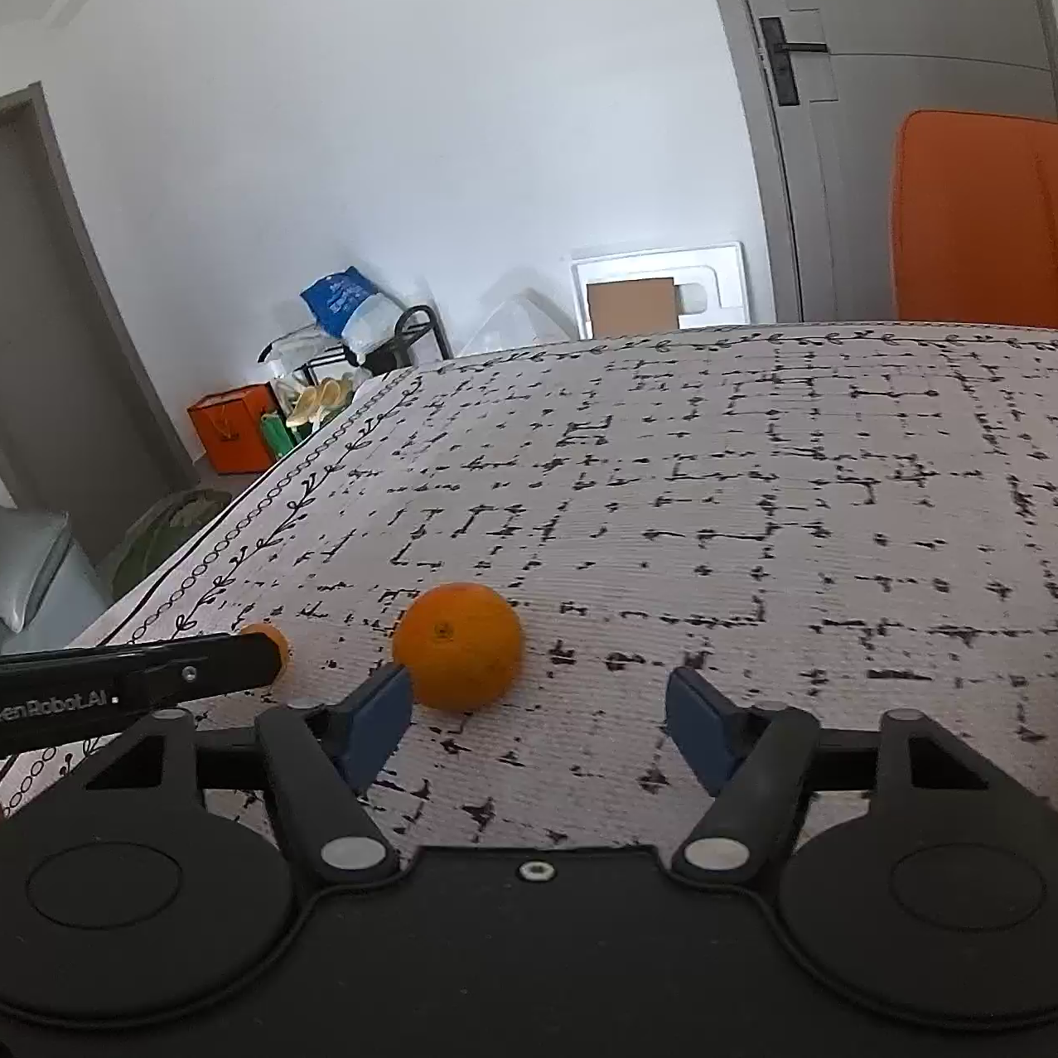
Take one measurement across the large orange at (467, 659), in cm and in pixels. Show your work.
True size ≈ 4.0 cm
Edge pixels: (429, 590), (490, 701)
Apparent size = √((490 - 429)² + (701 - 590)²) = 127 px
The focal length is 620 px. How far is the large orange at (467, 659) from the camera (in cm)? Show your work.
Depth = focal length · true size / apparent size = 620 · 4.0 / 127 = 19.5 cm
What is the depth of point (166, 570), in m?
0.332
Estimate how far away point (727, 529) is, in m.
0.230
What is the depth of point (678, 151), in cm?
130.6
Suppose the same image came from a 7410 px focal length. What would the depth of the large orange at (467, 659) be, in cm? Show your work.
Depth = focal length · true size / apparent size = 7410 · 4.0 / 127 = 233.4 cm
